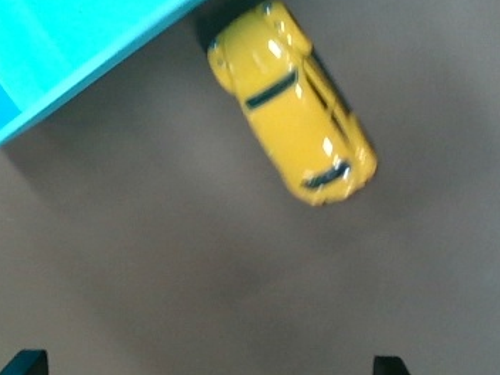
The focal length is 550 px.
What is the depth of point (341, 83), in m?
0.28
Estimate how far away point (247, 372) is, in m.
0.35
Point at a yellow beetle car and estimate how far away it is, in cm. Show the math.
Pixel: (262, 58)
Endpoints: (236, 19), (351, 194)
Apparent size = √((351 − 236)² + (194 − 19)²) = 209 px
Physical size ≈ 10.4 cm
Depth = focal length × physical size / apparent size = 550 × 10.4 / 209 = 27.4 cm
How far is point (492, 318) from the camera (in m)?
0.31
